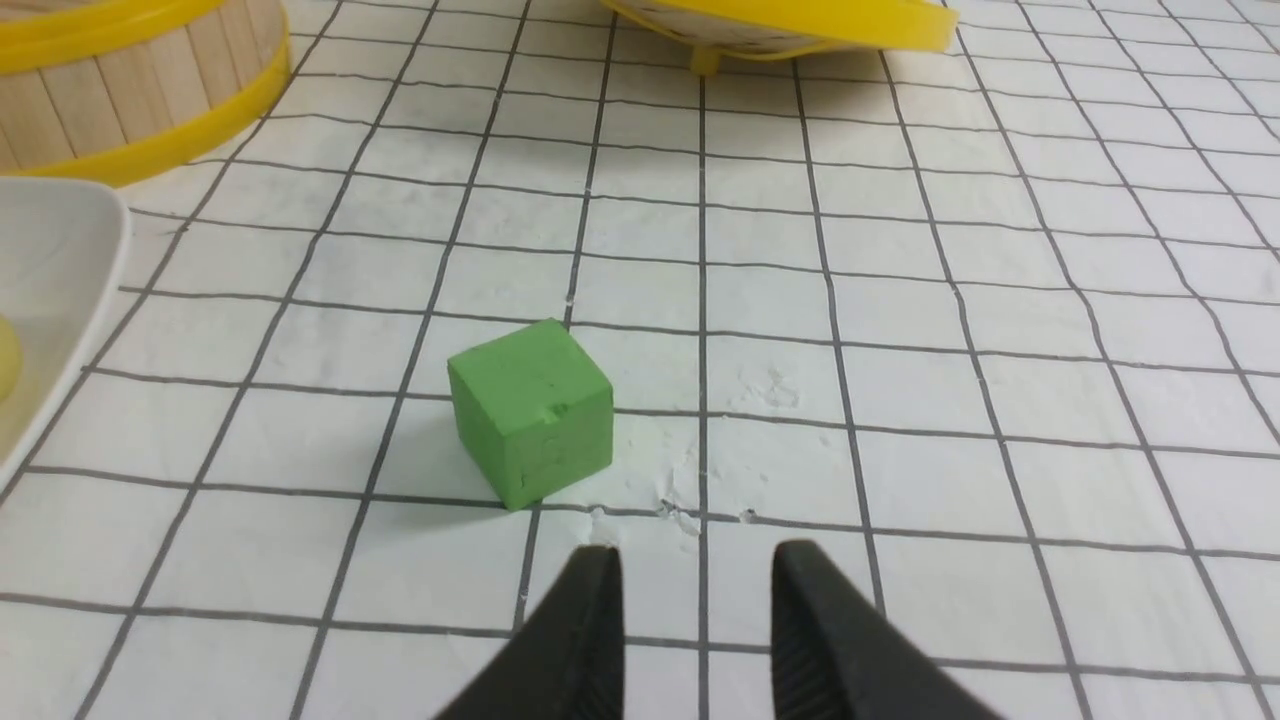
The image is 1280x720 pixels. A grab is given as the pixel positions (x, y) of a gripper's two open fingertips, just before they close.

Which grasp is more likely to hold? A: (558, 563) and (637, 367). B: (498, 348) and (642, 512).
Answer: B

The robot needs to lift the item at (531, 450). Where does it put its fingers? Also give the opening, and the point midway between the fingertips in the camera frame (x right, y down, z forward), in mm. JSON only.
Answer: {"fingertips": [[444, 478], [616, 401]], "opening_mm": 57, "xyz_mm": [-37, 18, 268]}

